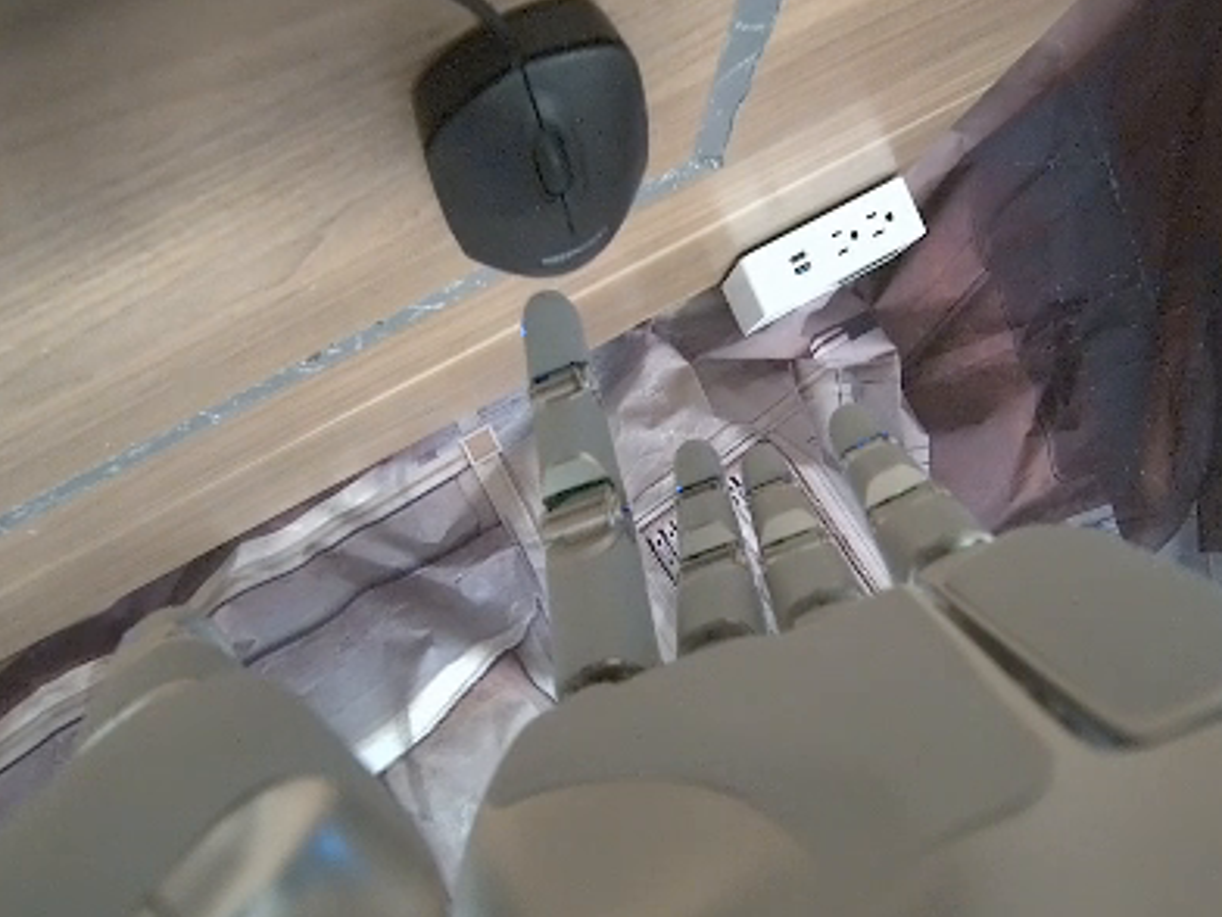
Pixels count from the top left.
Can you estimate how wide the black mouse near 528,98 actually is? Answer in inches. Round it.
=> 2 inches
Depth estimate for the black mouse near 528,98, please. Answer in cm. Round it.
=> 15 centimeters
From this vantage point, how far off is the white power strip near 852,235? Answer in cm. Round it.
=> 51 centimeters
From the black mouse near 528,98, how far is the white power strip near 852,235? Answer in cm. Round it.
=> 40 centimeters
